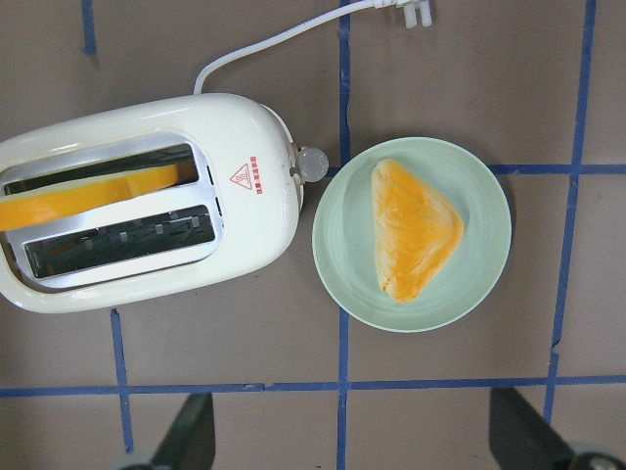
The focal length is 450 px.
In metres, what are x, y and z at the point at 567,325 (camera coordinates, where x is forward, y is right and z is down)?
(0.497, 0.275, 0.103)

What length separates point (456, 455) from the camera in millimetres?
528

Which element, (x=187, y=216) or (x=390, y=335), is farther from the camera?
(x=390, y=335)

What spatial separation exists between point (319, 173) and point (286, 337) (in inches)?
9.20

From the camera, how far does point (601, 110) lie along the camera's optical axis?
1.475 ft

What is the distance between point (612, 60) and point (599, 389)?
358mm

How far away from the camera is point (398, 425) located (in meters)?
0.518

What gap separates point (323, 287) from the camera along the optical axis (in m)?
0.481

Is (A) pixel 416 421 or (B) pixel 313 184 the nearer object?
(B) pixel 313 184

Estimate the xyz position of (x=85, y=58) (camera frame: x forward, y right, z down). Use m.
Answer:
(0.428, -0.221, -0.165)

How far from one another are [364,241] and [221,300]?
0.164 metres

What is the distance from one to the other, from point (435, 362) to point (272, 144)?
1.081 ft

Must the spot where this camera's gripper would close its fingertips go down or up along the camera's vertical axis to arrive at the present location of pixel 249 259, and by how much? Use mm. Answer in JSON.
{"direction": "up", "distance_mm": 41}

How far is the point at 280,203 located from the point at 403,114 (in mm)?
203

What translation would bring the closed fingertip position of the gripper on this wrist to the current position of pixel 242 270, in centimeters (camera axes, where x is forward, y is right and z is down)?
(15.5, -6.4, -3.3)

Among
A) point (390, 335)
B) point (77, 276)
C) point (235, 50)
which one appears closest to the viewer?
point (77, 276)

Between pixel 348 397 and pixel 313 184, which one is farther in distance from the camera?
pixel 348 397

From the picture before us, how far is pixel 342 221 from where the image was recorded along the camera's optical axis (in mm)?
459

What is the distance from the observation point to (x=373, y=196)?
0.436 m

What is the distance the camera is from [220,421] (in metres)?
0.512

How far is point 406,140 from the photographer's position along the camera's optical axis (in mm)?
431

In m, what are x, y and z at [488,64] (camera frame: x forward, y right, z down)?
(0.438, 0.165, -0.163)

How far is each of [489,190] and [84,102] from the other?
0.404 metres

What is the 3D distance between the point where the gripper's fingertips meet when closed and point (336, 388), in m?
0.366

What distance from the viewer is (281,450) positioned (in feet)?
1.712

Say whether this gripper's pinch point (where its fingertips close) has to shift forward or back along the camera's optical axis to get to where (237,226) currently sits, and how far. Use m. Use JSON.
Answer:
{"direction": "forward", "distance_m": 0.147}

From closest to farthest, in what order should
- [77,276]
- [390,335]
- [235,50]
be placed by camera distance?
[77,276] < [235,50] < [390,335]
